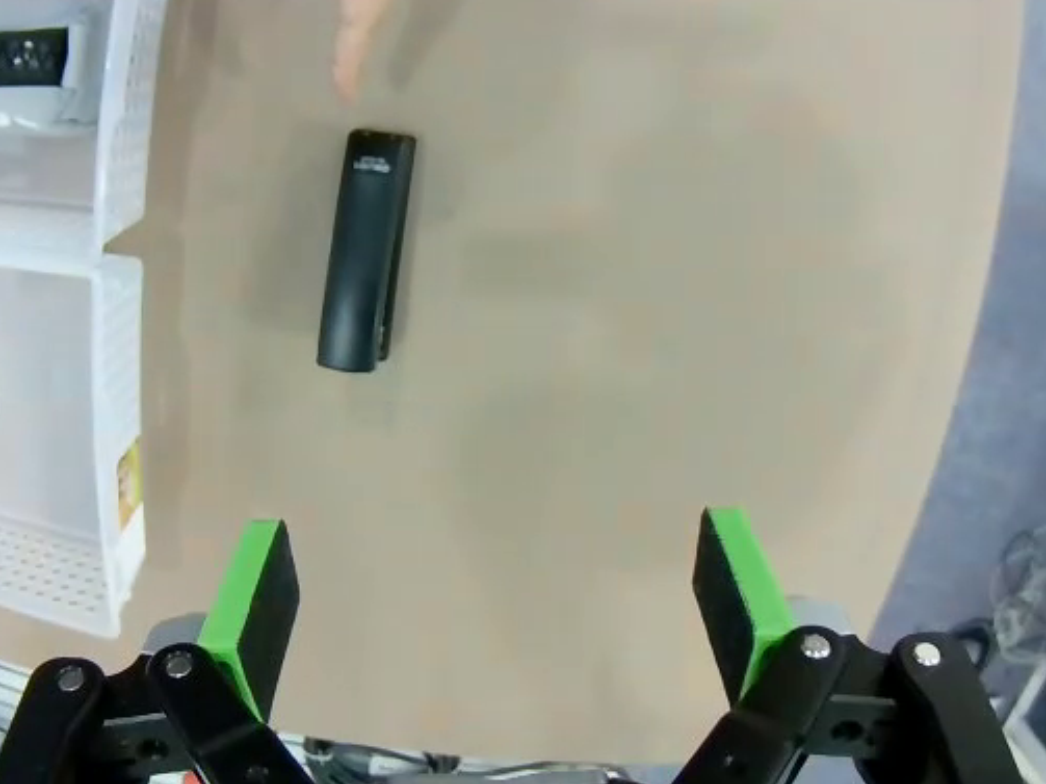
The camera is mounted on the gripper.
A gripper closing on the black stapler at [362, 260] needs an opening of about 0.031 m.
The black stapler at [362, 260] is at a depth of 0.344 m.
